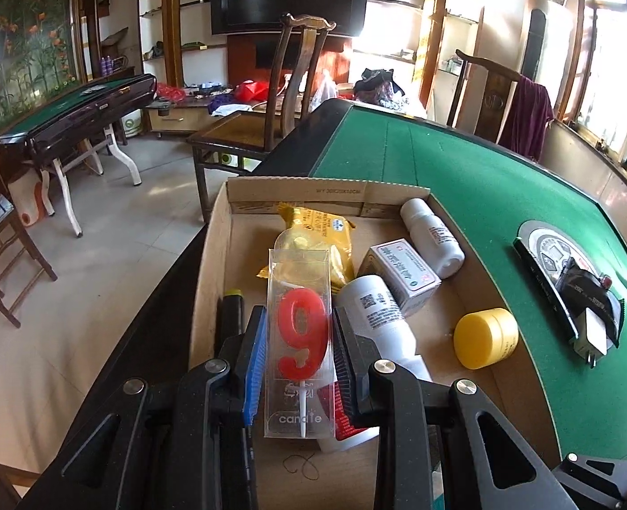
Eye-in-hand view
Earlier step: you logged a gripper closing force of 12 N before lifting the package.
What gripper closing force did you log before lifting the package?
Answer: I logged a closing force of 12 N.
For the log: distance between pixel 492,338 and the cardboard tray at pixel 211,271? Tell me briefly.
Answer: Close to 18.8 cm.
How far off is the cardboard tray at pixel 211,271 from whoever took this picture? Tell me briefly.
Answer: It's 16.9 cm away.
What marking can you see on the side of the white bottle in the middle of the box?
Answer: It has a black-and-white square code that looks like a QR code.
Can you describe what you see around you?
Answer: I'm looking into an open cardboard box that holds white bottles, a small white carton, a yellow packet and a yellow-lidded container, with a clear pack holding a red number-shaped candle between my gripper fingers. The box rests at the edge of a green-topped table with a dark border. Behind it are wooden chairs, another green-topped table and shelves in a bright room.
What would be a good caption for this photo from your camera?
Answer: A gripper holds a packaged red number candle over a cardboard box of bottles and small packages.
